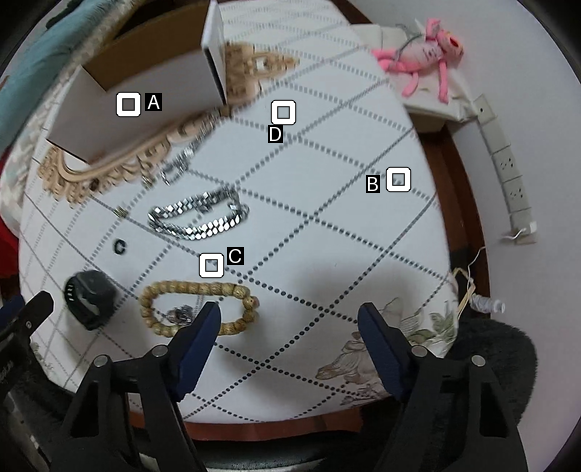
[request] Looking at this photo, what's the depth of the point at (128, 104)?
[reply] 119 millimetres
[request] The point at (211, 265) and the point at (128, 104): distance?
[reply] 154 millimetres
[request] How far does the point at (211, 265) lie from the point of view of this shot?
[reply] 155 millimetres
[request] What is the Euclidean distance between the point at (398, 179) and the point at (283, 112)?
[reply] 112 millimetres
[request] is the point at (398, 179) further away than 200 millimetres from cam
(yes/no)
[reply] no
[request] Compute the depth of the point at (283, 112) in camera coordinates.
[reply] 167 millimetres
